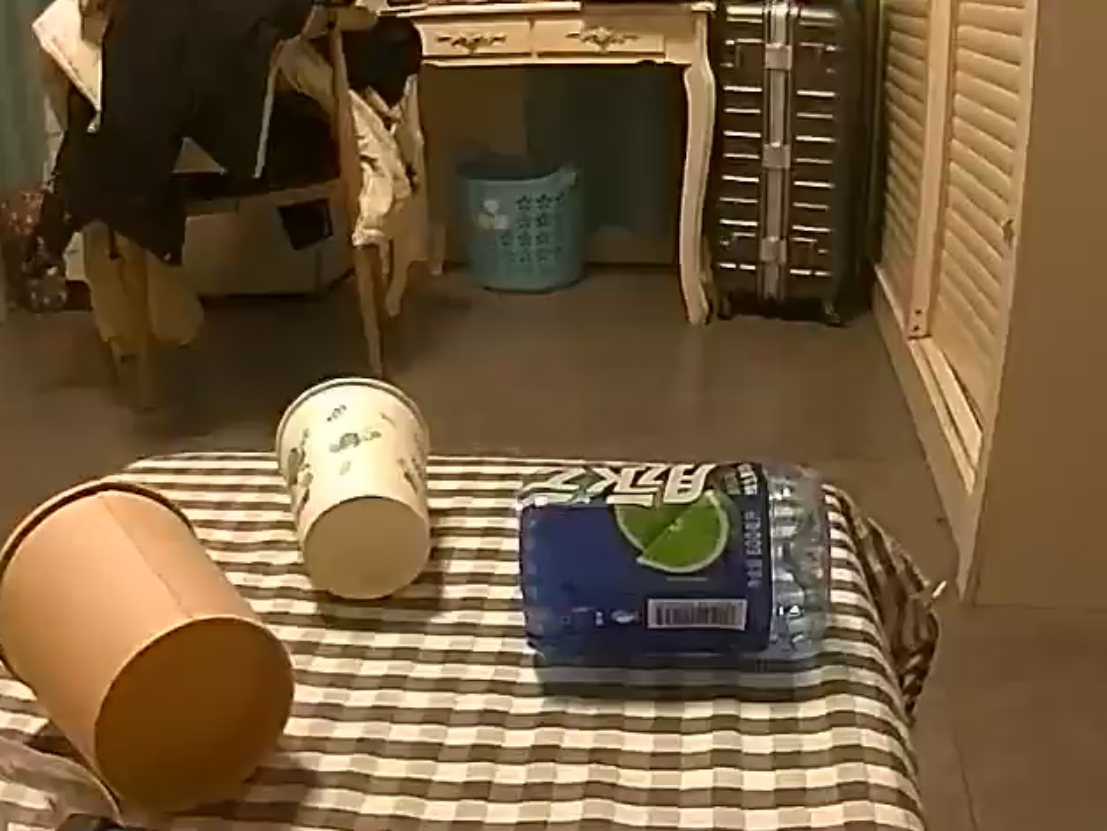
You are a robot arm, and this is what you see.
Operator: Tap the white paper cup at pixel (347, 442) on its right side, camera view. Does the white paper cup at pixel (347, 442) end up closer or farther, relative to the brown paper cup at pixel (113, 610)?
Robot: closer
Operator: From the camera's view, is it untrue that the white paper cup at pixel (347, 442) is not to the right of the brown paper cup at pixel (113, 610)?
Robot: yes
